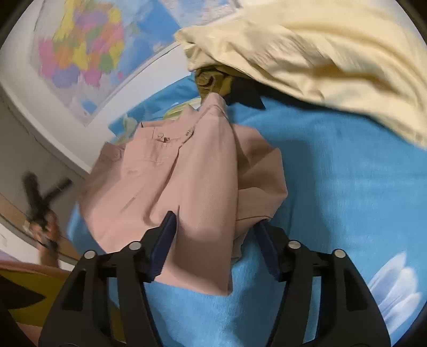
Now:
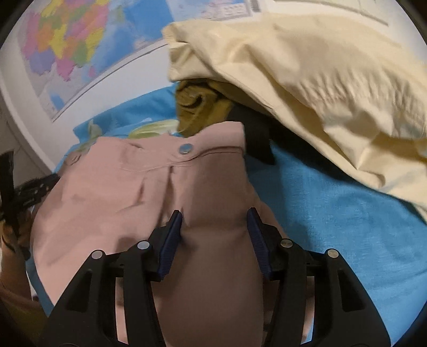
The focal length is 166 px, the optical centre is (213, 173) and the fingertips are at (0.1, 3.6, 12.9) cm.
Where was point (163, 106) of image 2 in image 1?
[186, 91]
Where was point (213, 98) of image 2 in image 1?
[220, 76]
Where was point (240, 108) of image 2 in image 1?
[237, 79]
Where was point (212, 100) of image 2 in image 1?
[221, 78]
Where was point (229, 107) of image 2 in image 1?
[231, 80]
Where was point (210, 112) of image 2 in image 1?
[221, 86]
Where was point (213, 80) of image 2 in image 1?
[218, 65]
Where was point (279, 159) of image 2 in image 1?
[268, 106]
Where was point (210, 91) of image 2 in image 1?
[218, 73]
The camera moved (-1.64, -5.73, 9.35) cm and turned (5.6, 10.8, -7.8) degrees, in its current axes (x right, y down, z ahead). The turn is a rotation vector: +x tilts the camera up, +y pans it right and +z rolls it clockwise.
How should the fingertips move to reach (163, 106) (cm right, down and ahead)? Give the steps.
Same point in image 1: (186, 91)
Lens distortion: too large to triangulate
Depth by eye ~ 29.7 cm
Right of the camera ~ -9.8 cm
Down from the camera ~ -13.2 cm
Offset = (right, down, depth) - fingertips = (-9.8, -13.2, 29.7) - (0.1, 3.6, 12.9) = (-9.9, -16.8, 16.8) cm
Between the fingers? no
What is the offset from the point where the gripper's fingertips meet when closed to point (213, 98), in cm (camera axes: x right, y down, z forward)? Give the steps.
Same point in image 1: (220, 76)
Lens distortion: too large to triangulate
Depth by eye ~ 18.1 cm
Right of the camera ~ 0.0 cm
Down from the camera ~ -8.9 cm
Offset = (right, down, depth) - fingertips = (0.0, -8.9, 18.1) - (0.1, 3.6, 12.9) = (-0.1, -12.5, 5.2) cm
Between the fingers? no
